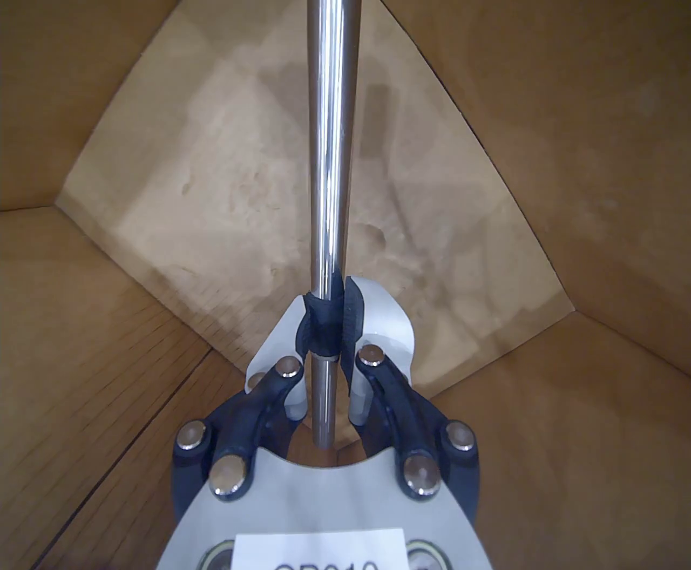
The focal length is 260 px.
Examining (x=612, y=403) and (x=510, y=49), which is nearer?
(x=510, y=49)

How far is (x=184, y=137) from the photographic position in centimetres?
15.0

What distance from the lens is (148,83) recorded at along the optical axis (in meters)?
0.14

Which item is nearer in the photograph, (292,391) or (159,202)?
(292,391)

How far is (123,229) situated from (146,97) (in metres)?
0.08

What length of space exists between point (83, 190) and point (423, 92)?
0.713 feet

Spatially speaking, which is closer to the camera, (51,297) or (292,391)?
(292,391)

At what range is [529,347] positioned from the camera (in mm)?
187

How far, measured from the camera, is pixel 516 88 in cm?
9.1

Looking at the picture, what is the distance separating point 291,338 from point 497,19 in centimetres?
12.9

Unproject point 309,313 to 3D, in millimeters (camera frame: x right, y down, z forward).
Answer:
(-12, 15, 112)

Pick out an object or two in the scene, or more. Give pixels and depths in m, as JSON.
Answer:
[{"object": "polished metal rod", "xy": [329, 162], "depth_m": 0.090}, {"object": "open cardboard box", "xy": [135, 378], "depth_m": 0.145}]

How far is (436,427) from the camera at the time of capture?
70 millimetres

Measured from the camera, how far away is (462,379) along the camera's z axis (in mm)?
210

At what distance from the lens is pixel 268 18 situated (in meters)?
0.13

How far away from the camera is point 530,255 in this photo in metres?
0.17

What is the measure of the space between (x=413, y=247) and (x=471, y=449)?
0.13 metres

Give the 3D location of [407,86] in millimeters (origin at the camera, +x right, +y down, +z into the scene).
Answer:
(39, -105, 137)
